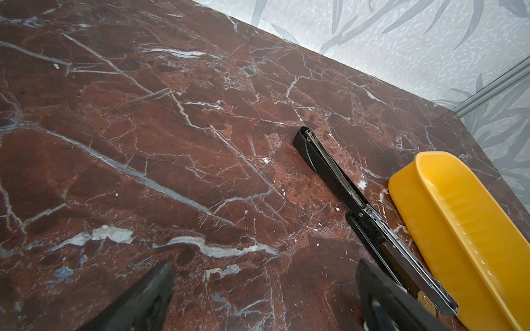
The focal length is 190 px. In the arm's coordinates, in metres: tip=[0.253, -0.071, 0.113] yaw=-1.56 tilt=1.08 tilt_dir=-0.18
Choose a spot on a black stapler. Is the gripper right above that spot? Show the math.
Black stapler: at (338, 184)
Where the gripper would land: (223, 283)
Offset right in the image ≈ 0.146 m
Offset up in the image ≈ 0.113 m
Image right, in the arm's axes = (cos(yaw), sin(yaw)) = (cos(-1.56), sin(-1.56)) = (0.011, -1.000)
Image up, in the arm's axes = (-sin(yaw), cos(yaw)) = (1.000, 0.011)
Move = offset right * image right + offset up * image up = 0.146 * (0.011, -1.000) + 0.113 * (1.000, 0.011) = (0.115, -0.145) m
New position = tip + move = (0.253, -0.071) + (0.115, -0.145) = (0.368, -0.216) m
Distance to move = sqrt(0.115^2 + (-0.145)^2) = 0.185 m
Lined up (within 0.02 m)? 0.185 >= 0.02, so no
